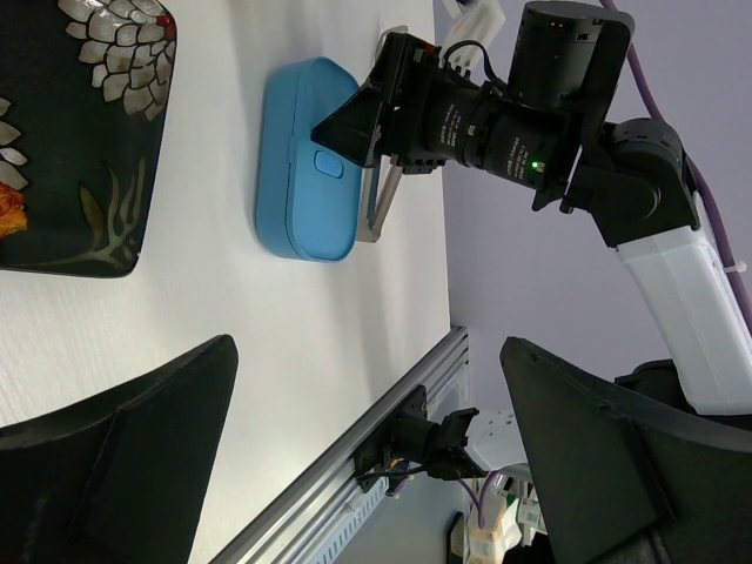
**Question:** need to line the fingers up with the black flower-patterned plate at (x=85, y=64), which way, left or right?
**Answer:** left

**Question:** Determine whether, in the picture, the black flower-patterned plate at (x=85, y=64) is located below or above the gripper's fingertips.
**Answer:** above

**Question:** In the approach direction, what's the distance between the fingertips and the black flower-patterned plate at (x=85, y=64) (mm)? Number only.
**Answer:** 207

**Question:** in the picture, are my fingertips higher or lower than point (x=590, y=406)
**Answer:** higher

